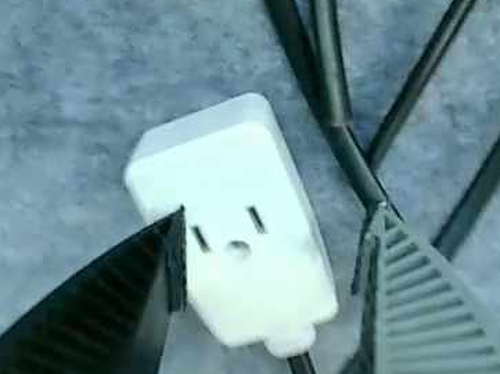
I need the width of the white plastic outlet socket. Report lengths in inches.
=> Roughly 1.1 inches.
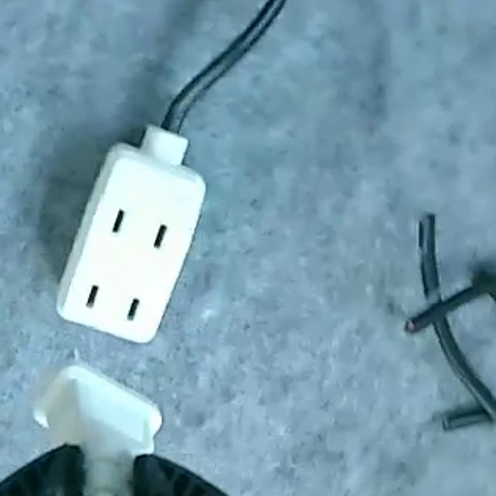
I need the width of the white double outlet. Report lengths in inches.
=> Roughly 1.2 inches.
